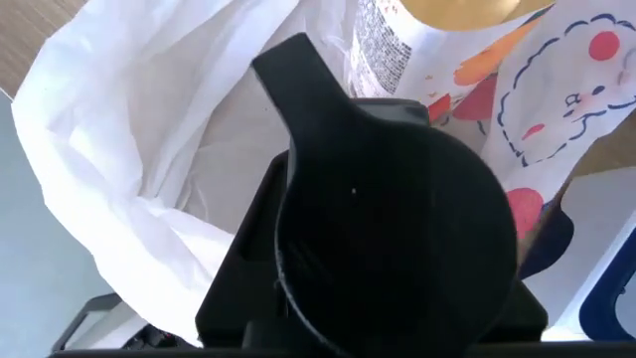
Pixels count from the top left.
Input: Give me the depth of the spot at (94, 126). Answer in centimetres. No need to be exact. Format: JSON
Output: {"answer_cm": 19}
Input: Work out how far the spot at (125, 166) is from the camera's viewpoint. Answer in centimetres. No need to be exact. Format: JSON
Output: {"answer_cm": 20}
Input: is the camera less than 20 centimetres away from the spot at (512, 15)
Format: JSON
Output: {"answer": true}
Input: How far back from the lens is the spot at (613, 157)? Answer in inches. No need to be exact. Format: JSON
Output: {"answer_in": 8}
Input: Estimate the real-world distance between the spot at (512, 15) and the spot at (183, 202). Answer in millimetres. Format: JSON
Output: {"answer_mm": 204}
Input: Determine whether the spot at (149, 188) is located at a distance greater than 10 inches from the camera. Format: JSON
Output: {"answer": false}
